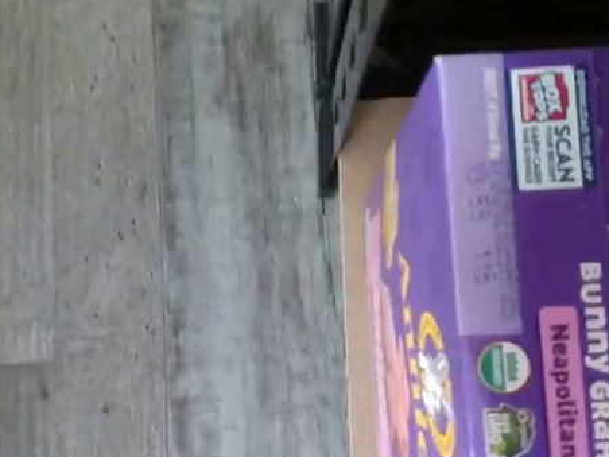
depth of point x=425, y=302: 19.1 centimeters
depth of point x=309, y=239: 43.6 centimeters
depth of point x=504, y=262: 15.9 centimeters
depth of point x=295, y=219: 43.7 centimeters
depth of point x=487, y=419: 15.6 centimeters
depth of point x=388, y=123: 37.1 centimeters
